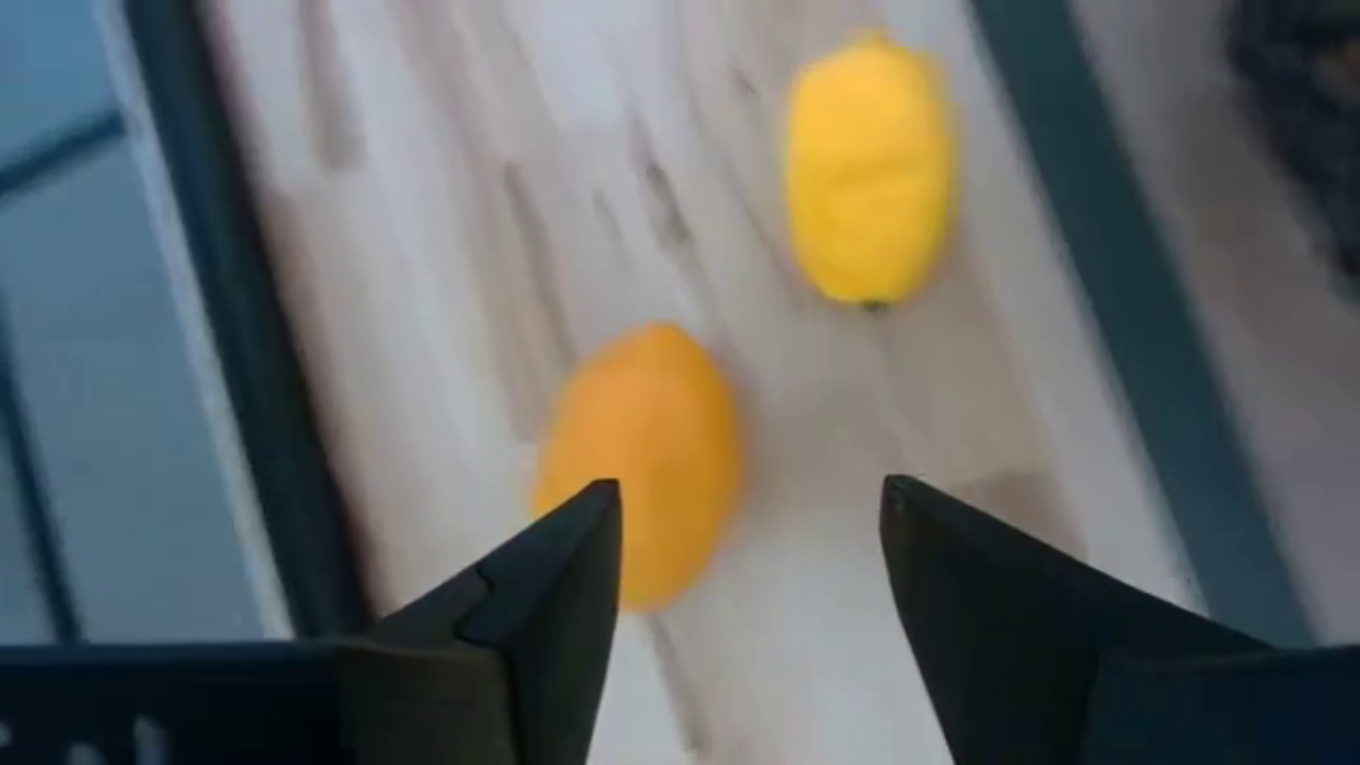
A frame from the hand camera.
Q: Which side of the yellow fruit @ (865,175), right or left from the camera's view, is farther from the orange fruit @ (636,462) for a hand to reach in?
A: right
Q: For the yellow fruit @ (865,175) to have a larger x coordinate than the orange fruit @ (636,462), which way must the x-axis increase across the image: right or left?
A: right
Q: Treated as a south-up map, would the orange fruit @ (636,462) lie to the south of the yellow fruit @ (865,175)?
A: no
